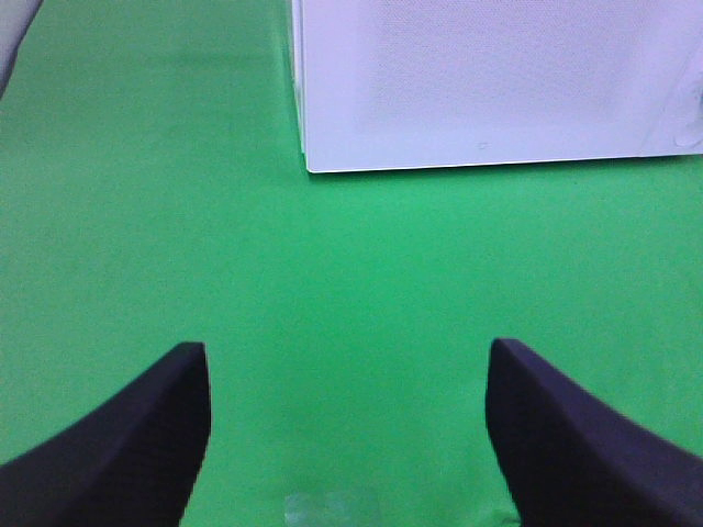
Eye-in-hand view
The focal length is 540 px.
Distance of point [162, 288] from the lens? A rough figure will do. approximately 0.45 m
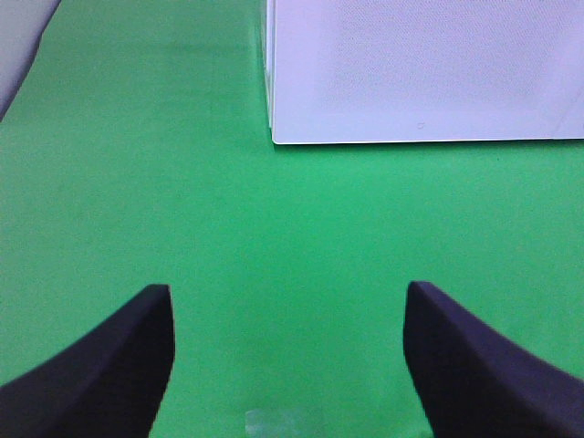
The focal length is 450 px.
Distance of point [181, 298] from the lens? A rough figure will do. approximately 0.41 m
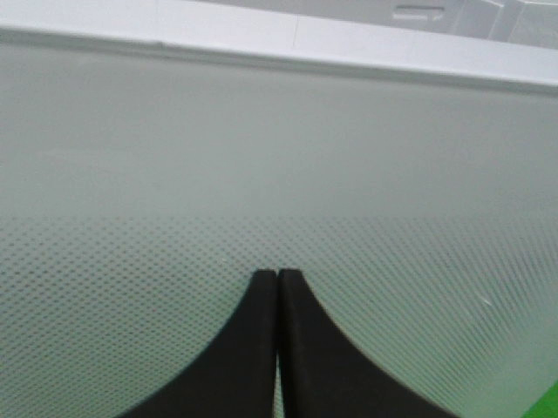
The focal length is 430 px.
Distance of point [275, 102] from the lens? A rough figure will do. approximately 0.10 m
